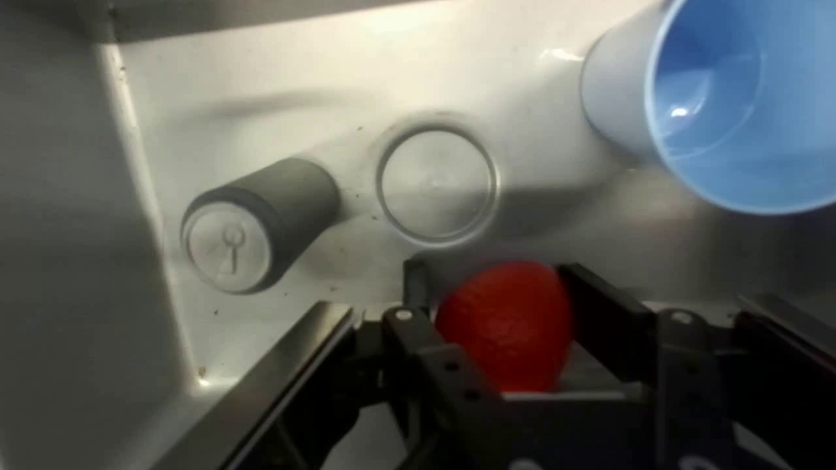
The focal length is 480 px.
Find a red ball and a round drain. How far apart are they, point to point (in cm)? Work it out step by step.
Red ball: at (515, 326), depth ≈ 13.9 cm
Round drain: at (437, 186), depth ≈ 16.7 cm
Offset across the image ≈ 4.9 cm
Depth offset = 16.7 - 13.9 = 2.8 cm
Distance = sqrt(offset across the image^2 + depth offset^2) = sqrt(4.9^2 + 2.8^2) = 5.6 cm
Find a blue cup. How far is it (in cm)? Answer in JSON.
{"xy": [725, 104], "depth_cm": 13.5}
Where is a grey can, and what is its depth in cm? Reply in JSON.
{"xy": [262, 221], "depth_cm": 11.7}
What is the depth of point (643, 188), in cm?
16.0
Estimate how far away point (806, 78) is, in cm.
10.8
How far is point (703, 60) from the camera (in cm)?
13.8
